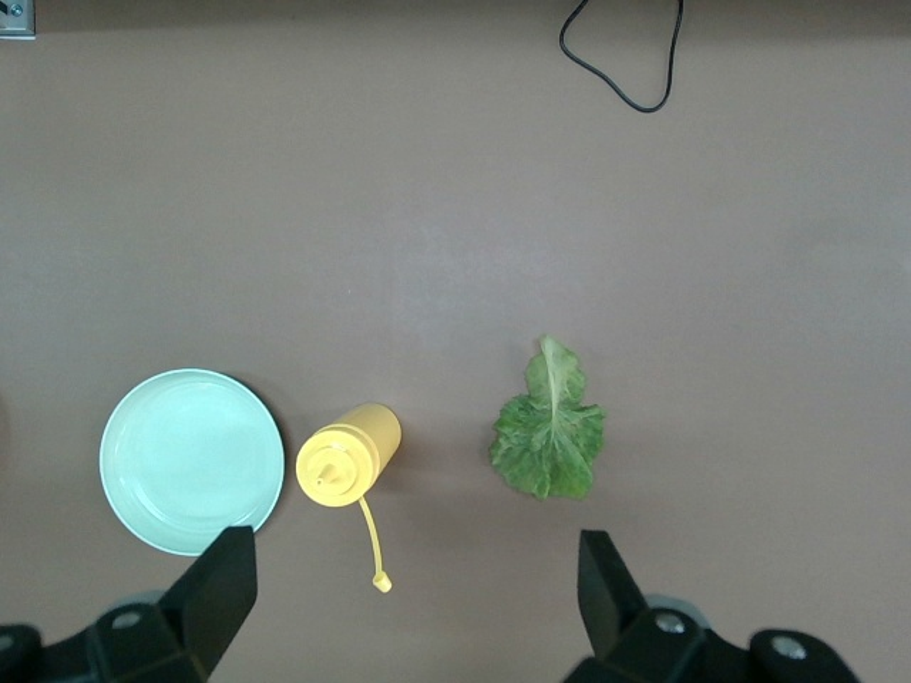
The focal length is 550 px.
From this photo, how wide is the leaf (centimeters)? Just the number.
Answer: 10.9
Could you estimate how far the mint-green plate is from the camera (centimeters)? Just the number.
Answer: 59.5
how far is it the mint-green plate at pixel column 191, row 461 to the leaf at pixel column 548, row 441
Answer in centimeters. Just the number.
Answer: 38.6
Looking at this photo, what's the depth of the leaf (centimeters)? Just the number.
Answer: 57.5
